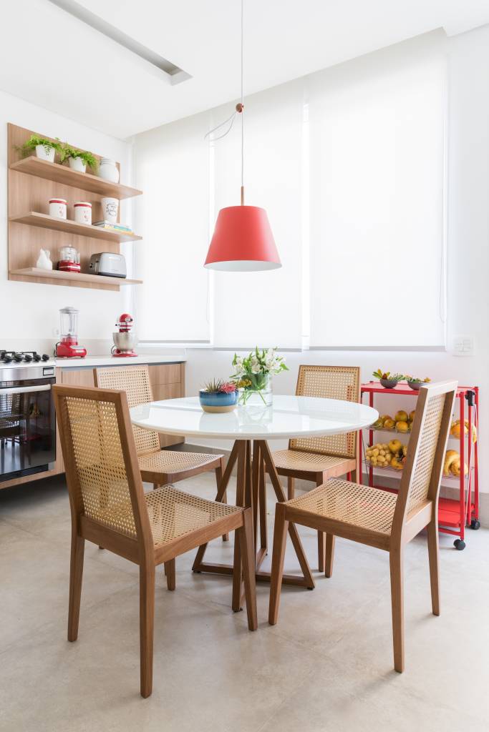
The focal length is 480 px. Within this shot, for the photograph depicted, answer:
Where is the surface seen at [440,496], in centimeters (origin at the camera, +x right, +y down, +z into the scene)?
(119, 79, 289)

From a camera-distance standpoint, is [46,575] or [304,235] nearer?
[46,575]

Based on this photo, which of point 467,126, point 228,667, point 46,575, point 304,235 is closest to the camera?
point 228,667

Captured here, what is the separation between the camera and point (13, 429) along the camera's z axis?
2924mm

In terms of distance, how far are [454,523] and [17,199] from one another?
141 inches

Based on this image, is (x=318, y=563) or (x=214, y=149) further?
(x=214, y=149)

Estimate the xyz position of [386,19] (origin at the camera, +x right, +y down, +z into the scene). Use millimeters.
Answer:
(786, -1923, 2650)

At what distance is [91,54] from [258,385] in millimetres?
2470

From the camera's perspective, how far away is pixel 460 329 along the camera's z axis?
2.80 meters

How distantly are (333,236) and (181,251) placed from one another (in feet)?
4.66

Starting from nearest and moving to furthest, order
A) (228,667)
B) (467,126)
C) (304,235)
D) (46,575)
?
(228,667) → (46,575) → (467,126) → (304,235)

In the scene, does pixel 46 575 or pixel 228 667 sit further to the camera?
pixel 46 575

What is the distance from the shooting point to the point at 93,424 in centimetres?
149

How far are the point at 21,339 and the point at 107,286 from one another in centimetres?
92

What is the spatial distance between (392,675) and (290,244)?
2682 mm

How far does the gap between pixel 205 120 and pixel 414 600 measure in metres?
3.68

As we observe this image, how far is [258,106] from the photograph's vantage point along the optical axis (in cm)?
358

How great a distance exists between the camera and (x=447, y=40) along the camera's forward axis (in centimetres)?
280

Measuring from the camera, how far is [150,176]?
14.0 feet

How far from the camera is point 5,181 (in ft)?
11.4

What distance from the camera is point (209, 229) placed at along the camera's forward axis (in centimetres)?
391

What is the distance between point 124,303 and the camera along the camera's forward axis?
4.44 m

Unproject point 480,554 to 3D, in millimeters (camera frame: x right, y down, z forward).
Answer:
(1168, 933, 2363)
